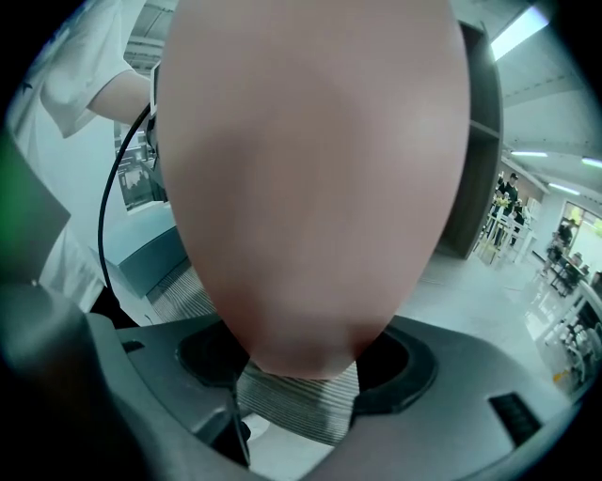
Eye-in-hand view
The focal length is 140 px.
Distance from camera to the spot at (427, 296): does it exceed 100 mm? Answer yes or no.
yes
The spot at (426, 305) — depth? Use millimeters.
134 mm
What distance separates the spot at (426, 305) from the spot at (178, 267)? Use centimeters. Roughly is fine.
37 cm
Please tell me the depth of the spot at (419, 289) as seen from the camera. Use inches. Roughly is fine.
6 in
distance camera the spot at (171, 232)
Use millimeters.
169 mm
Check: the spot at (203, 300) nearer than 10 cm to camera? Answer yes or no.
no
